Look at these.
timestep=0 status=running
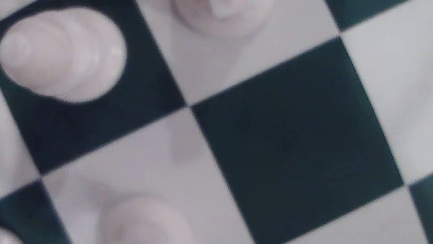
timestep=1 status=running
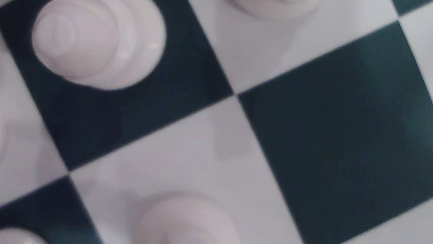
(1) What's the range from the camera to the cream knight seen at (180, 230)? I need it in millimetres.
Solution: 123 millimeters
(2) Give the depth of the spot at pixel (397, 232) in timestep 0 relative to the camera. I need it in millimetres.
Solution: 144 millimeters
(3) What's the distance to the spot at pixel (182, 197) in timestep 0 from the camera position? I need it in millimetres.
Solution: 144 millimeters
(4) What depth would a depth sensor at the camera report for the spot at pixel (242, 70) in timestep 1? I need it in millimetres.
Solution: 128 millimeters
